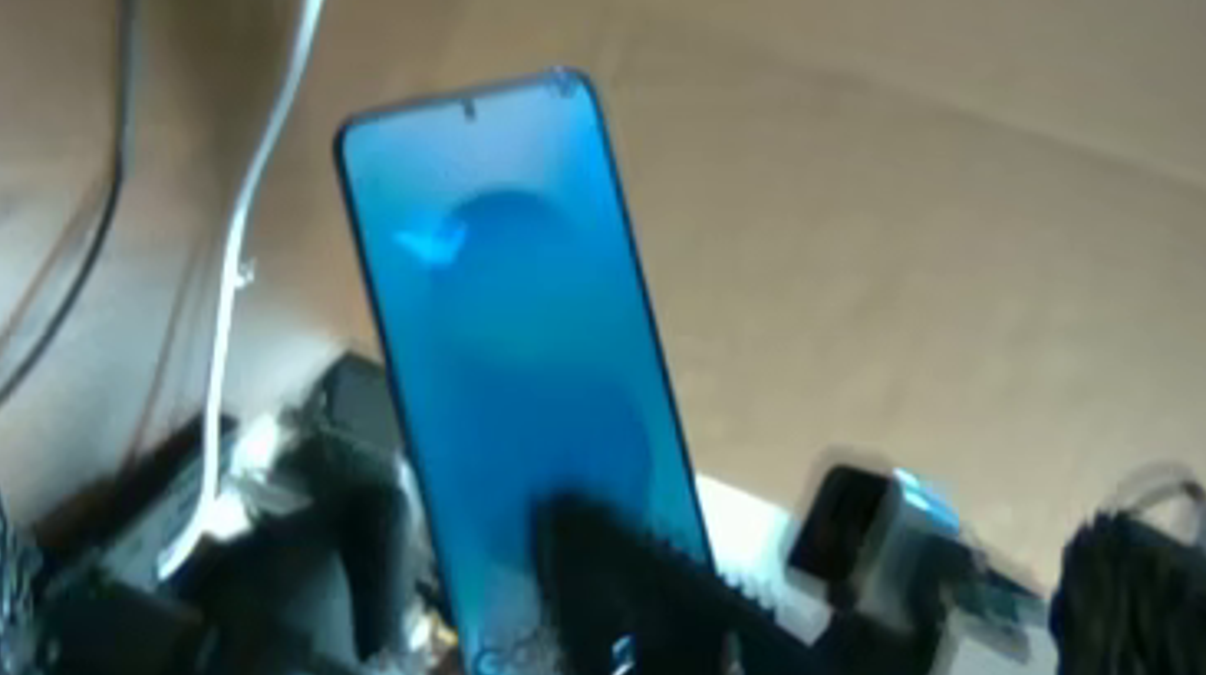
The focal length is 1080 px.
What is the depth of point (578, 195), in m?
0.290
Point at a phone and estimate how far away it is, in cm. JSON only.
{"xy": [489, 222], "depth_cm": 28.1}
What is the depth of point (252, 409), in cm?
80.9
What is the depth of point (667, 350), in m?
1.026
